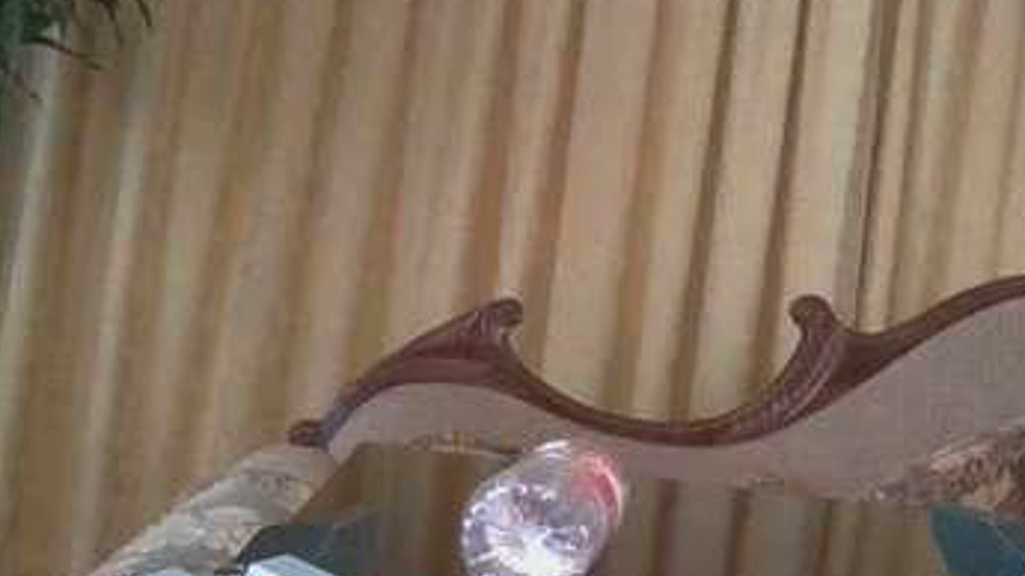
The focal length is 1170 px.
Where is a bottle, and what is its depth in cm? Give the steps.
Position in the image: (545, 515)
Endpoints: (497, 474), (589, 567)
Span in pixels = √((589 - 497)² + (567 - 474)²) = 131 px
Physical span ≈ 6.4 cm
Distance = focal length × physical span / span in pixels = 1170 × 6.4 / 131 = 57.2 cm
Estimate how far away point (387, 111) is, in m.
2.59
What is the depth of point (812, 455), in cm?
207.7
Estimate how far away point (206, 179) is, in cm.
256.2
